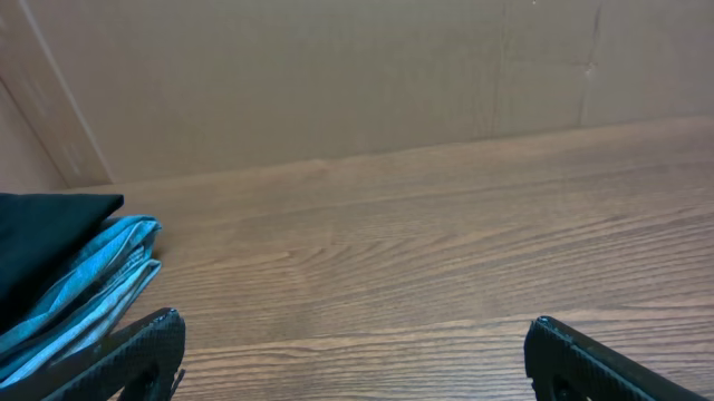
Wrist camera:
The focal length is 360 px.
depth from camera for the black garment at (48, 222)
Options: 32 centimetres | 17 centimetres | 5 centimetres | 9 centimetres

32 centimetres

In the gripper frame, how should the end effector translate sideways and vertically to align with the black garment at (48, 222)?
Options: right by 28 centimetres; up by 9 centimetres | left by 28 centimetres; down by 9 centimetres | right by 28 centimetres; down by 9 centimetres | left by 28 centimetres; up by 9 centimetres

left by 28 centimetres; down by 9 centimetres

